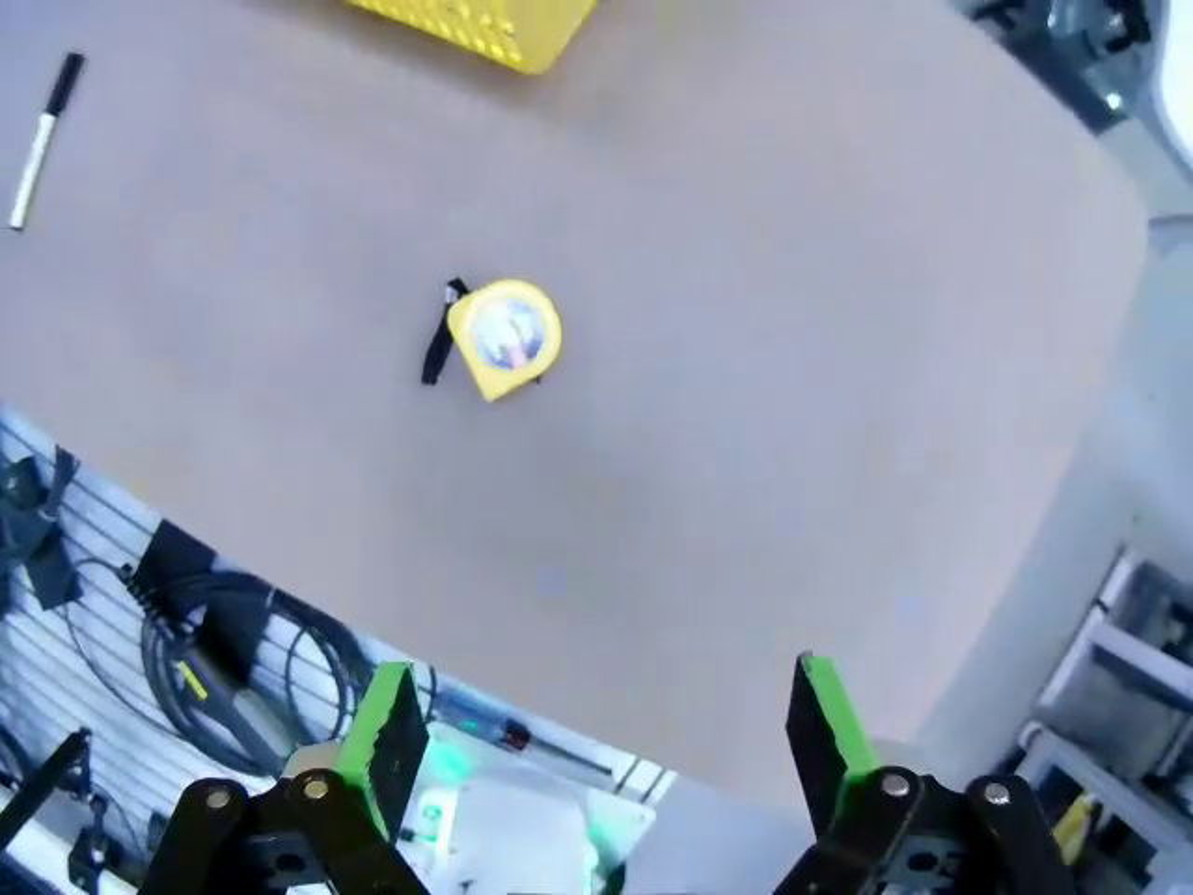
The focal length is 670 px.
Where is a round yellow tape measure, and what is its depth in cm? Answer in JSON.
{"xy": [507, 334], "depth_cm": 36.7}
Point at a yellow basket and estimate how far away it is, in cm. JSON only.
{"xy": [524, 36], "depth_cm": 28.9}
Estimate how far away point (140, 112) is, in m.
0.336
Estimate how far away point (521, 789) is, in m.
0.556
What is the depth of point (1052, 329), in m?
0.419
